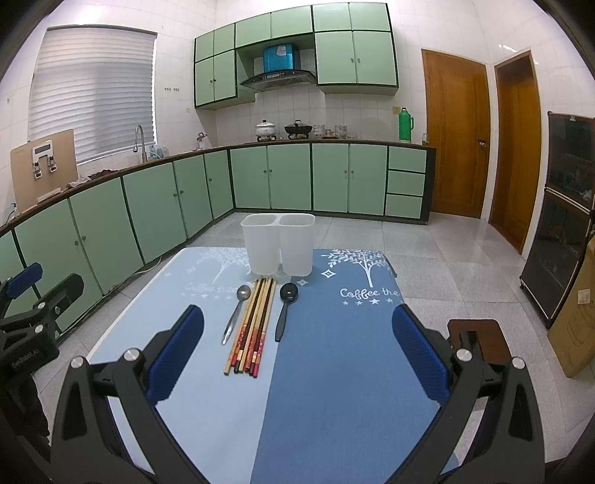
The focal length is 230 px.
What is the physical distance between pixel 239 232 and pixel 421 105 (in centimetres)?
241.3

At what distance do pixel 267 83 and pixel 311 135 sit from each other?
81.3 cm

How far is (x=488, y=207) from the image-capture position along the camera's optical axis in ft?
6.805

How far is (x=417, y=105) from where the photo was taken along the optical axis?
1.959 metres

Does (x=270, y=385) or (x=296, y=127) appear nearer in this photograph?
(x=270, y=385)

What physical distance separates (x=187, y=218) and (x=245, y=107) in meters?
1.734

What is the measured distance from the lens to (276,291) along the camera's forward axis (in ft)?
1.496

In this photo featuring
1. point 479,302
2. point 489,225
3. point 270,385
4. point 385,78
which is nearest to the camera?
point 270,385

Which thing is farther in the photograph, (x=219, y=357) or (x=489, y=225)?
(x=489, y=225)

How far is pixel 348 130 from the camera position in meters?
2.349

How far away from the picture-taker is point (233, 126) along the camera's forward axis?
2695 mm

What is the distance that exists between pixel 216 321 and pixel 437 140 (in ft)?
9.072

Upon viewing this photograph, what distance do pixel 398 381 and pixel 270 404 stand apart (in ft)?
0.578

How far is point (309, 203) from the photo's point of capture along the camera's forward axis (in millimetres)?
2330

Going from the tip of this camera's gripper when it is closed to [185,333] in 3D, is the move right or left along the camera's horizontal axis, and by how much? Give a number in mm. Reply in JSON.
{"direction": "left", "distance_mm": 51}

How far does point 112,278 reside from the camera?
1164 millimetres

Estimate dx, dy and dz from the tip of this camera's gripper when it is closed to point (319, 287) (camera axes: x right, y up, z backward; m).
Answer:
(0.043, -0.053, -0.335)

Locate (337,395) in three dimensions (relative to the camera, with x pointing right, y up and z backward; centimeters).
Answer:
(5.1, -19.8, -24.6)

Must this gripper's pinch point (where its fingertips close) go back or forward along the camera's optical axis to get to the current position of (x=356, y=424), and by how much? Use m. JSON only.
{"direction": "forward", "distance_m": 0.074}

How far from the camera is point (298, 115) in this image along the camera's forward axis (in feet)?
7.961

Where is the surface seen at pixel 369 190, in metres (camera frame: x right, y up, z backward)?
(0.683, 0.509, -2.078)

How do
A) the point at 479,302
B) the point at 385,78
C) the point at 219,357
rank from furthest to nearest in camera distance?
1. the point at 385,78
2. the point at 479,302
3. the point at 219,357

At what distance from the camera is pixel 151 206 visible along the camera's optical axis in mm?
1436

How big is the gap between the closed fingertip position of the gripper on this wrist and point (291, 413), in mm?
199

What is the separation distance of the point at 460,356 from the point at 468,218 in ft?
9.846

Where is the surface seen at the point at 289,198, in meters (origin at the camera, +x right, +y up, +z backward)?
(-0.089, 0.475, -2.365)
